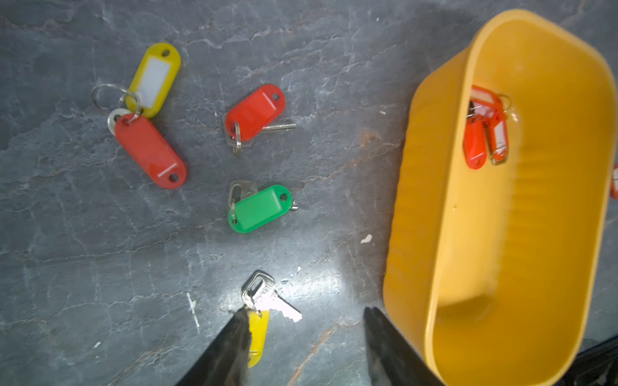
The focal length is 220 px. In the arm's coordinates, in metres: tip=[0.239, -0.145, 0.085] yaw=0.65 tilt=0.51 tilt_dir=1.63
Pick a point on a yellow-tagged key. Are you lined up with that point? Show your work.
Yellow-tagged key: at (153, 79)
Where the gripper would land: (277, 257)
Gap right in the image ≈ -0.079 m
Gap up in the image ≈ 0.116 m
Image right, in the arm's axes = (cos(yaw), sin(yaw)) = (cos(0.65), sin(0.65)) = (0.796, 0.605)
Image up, in the arm's axes = (-sin(yaw), cos(yaw)) = (-0.605, 0.796)
Move = gap right * image right + gap up * image up = -0.079 * (0.796, 0.605) + 0.116 * (-0.605, 0.796) = (-0.133, 0.045) m
New position = tip + move = (0.239, -0.145) + (-0.133, 0.045) = (0.106, -0.100) m
Distance to move = sqrt((-0.133)^2 + 0.045^2) = 0.140 m
Lined up (within 0.02 m)? 0.140 >= 0.02, so no
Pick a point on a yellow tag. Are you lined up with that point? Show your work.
Yellow tag: at (258, 323)
Where the gripper would land: (277, 257)
Gap right in the image ≈ -0.017 m
Gap up in the image ≈ -0.046 m
Image right, in the arm's axes = (cos(yaw), sin(yaw)) = (cos(0.65), sin(0.65)) = (0.796, 0.605)
Image up, in the arm's axes = (-sin(yaw), cos(yaw)) = (-0.605, 0.796)
Move = gap right * image right + gap up * image up = -0.017 * (0.796, 0.605) + (-0.046) * (-0.605, 0.796) = (0.014, -0.047) m
New position = tip + move = (0.239, -0.145) + (0.014, -0.047) = (0.253, -0.192) m
Distance to move = sqrt(0.014^2 + (-0.047)^2) = 0.049 m
Lined up (within 0.02 m)? 0.049 >= 0.02, so no
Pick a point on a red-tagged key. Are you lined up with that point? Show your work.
Red-tagged key: at (138, 135)
Where the gripper would land: (277, 257)
Gap right in the image ≈ -0.088 m
Gap up in the image ≈ 0.083 m
Image right, in the arm's axes = (cos(yaw), sin(yaw)) = (cos(0.65), sin(0.65)) = (0.796, 0.605)
Image up, in the arm's axes = (-sin(yaw), cos(yaw)) = (-0.605, 0.796)
Move = gap right * image right + gap up * image up = -0.088 * (0.796, 0.605) + 0.083 * (-0.605, 0.796) = (-0.120, 0.013) m
New position = tip + move = (0.239, -0.145) + (-0.120, 0.013) = (0.119, -0.132) m
Distance to move = sqrt((-0.120)^2 + 0.013^2) = 0.121 m
Lined up (within 0.02 m)? 0.121 >= 0.02, so no
